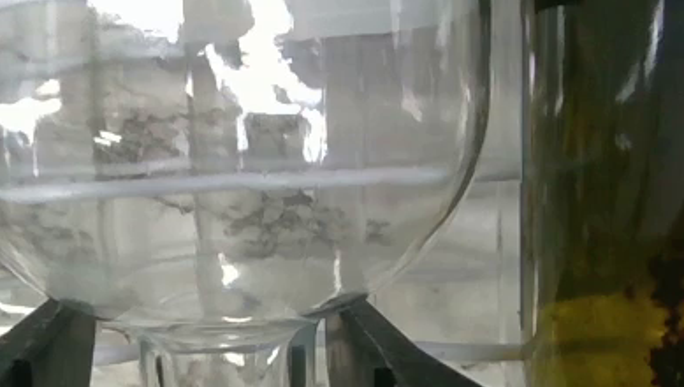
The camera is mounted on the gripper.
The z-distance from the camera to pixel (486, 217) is 27.9 cm.
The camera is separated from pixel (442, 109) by 13.0 cm.
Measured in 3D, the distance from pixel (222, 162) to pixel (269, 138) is 0.8 cm.
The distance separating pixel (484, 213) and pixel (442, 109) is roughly 15.3 cm.
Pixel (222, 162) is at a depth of 11.8 cm.
